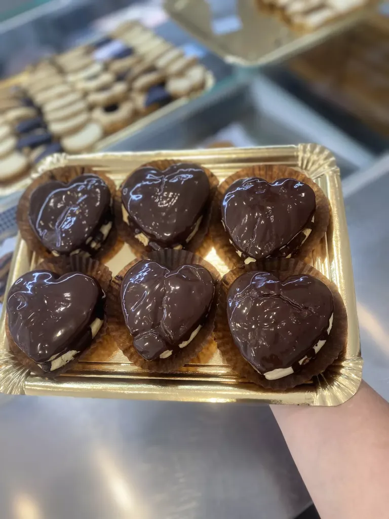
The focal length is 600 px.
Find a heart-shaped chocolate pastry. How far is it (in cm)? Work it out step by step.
Position in the image: (279, 321)
Edge pixels: (227, 314), (331, 326)
Size in pixels = √((331 − 227)² + (326 − 314)²) = 105 px
Physical size ≈ 7.0 cm
Depth = focal length × physical size ÷ size in pixels = 600 × 7.0 ÷ 105 = 40.0 cm
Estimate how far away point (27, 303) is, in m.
0.42
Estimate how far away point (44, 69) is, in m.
0.76
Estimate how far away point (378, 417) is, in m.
0.43
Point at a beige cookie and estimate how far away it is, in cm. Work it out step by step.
Position in the image: (66, 111)
Edge pixels: (45, 119), (87, 104)
Size in pixels = √((87 − 45)² + (119 − 104)²) = 45 px
Physical size ≈ 5.2 cm
Depth = focal length × physical size ÷ size in pixels = 600 × 5.2 ÷ 45 = 69.3 cm
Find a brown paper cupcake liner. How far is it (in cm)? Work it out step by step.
Position in the image: (316, 362)
Edge pixels: (219, 301), (342, 350)
Size in pixels = √((342 − 219)² + (350 − 301)²) = 132 px
Physical size ≈ 9.3 cm
Depth = focal length × physical size ÷ size in pixels = 600 × 9.3 ÷ 132 = 42.3 cm
